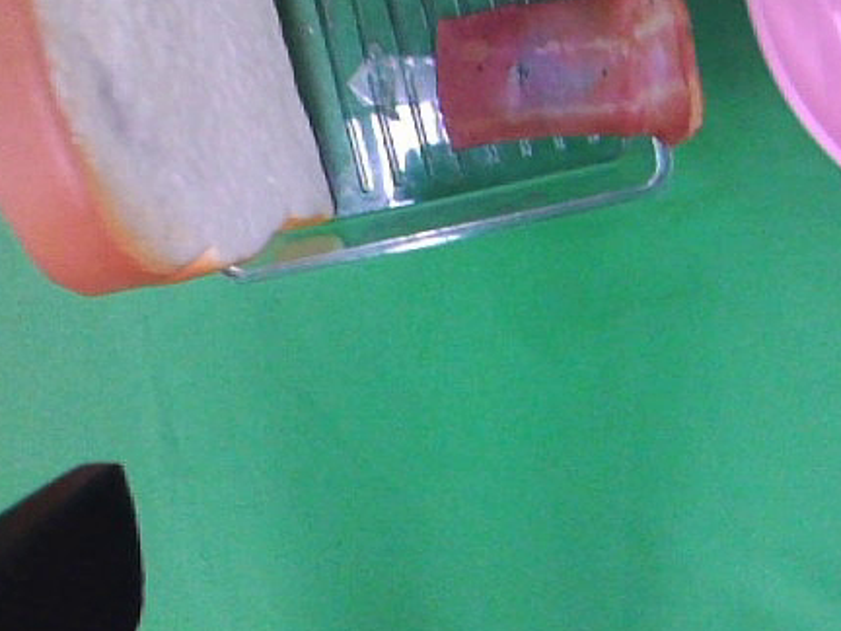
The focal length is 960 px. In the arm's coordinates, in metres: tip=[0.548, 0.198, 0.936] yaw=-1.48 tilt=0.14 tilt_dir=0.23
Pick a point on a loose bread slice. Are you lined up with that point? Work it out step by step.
Loose bread slice: at (146, 63)
Where the gripper would land: (513, 234)
Error right in the image: about -0.079 m
Error up in the image: about 0.054 m
Image right, in the arm's axes = (cos(yaw), sin(yaw)) = (cos(-1.48), sin(-1.48)) = (0.091, -0.996)
Image up, in the arm's axes = (-sin(yaw), cos(yaw)) = (0.996, 0.091)
Move = error right * image right + error up * image up = -0.079 * (0.091, -0.996) + 0.054 * (0.996, 0.091) = (0.047, 0.084) m
Target = tip + move = (0.548, 0.198) + (0.047, 0.084) = (0.595, 0.282) m
Distance to move = sqrt(0.047^2 + 0.084^2) = 0.096 m
Lined up (within 0.02 m)? 0.096 >= 0.02, so no
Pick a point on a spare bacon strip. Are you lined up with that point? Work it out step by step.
Spare bacon strip: at (565, 51)
Where the gripper would land: (513, 234)
Error right in the image: about 0.014 m
Error up in the image: about 0.059 m
Image right, in the arm's axes = (cos(yaw), sin(yaw)) = (cos(-1.48), sin(-1.48)) = (0.091, -0.996)
Image up, in the arm's axes = (-sin(yaw), cos(yaw)) = (0.996, 0.091)
Move = error right * image right + error up * image up = 0.014 * (0.091, -0.996) + 0.059 * (0.996, 0.091) = (0.060, -0.009) m
Target = tip + move = (0.548, 0.198) + (0.060, -0.009) = (0.608, 0.189) m
Distance to move = sqrt(0.060^2 + (-0.009)^2) = 0.061 m
Lined up (within 0.02 m)? 0.061 >= 0.02, so no
